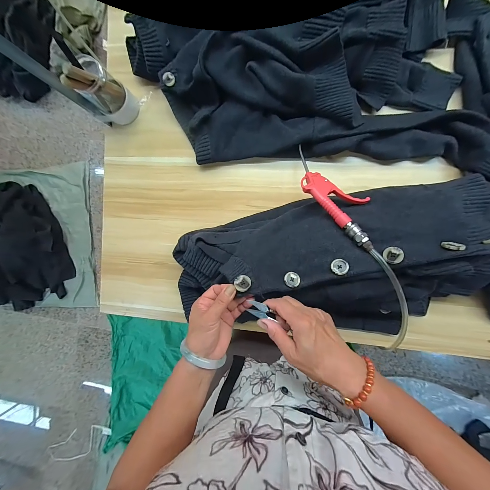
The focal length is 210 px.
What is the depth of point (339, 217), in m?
0.381
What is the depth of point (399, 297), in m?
0.372
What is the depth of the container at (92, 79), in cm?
45.5
